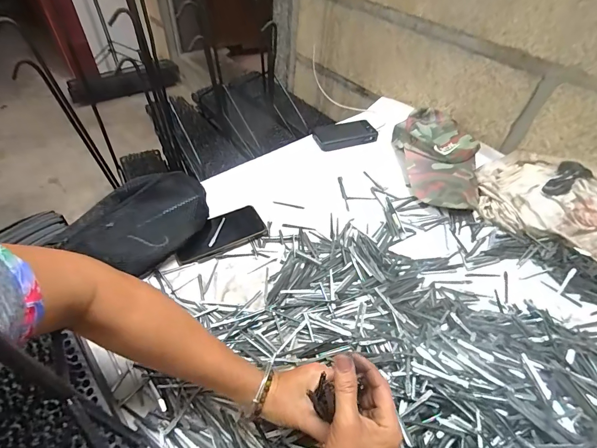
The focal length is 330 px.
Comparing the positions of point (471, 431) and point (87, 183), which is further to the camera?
point (87, 183)

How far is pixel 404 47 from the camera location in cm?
94.7

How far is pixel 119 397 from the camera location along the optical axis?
42.4 centimetres

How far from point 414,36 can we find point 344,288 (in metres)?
0.76

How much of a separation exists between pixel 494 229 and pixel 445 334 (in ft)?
1.03

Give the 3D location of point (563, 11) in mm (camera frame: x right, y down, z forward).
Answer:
(528, -423, 662)

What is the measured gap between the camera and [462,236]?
660mm

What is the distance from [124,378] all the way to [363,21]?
110.6 cm

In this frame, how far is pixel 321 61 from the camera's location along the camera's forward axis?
1.22 metres

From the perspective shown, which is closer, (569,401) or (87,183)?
(569,401)

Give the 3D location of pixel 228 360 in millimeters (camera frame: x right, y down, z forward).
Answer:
(-76, 149, 363)

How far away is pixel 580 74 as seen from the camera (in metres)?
0.68

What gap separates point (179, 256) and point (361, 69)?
0.88m

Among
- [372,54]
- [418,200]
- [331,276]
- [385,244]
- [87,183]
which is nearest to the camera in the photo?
[331,276]

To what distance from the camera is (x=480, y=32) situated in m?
0.79

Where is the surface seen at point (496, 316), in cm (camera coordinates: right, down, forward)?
(28.7, 13.4, 48.2)

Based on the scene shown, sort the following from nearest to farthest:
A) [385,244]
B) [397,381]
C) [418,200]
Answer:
[397,381] → [385,244] → [418,200]

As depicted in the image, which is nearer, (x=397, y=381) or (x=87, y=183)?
(x=397, y=381)

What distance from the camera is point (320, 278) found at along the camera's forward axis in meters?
0.56

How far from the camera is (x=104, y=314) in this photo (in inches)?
11.75

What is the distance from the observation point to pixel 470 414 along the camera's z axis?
388mm

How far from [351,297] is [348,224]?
17.0cm

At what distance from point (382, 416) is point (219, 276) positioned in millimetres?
333
